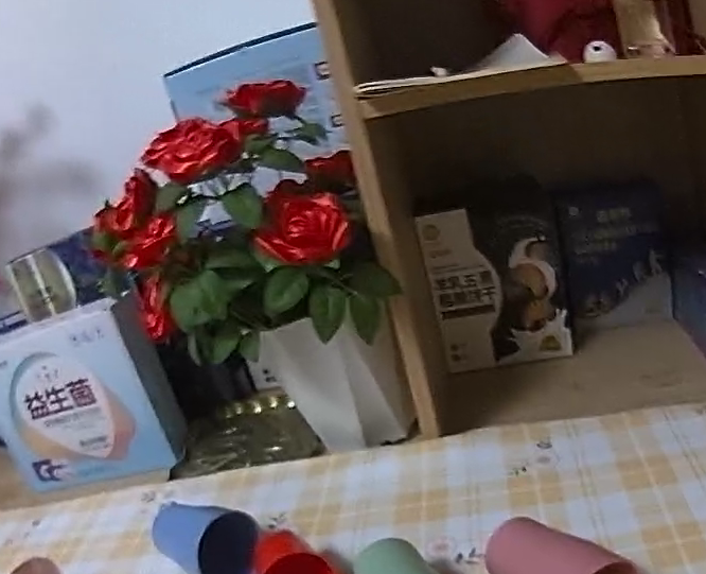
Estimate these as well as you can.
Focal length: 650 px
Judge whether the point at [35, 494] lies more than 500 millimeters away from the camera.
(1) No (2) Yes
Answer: 2
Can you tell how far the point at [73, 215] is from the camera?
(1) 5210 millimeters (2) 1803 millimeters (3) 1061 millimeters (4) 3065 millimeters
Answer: 3
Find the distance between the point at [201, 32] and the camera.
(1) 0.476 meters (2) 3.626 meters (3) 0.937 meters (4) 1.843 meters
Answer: 3
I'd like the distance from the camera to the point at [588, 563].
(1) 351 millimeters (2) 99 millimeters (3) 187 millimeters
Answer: 1
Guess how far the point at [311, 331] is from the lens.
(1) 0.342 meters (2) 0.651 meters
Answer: 2
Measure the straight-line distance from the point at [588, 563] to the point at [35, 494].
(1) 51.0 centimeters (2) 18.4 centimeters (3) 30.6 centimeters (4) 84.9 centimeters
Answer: 4
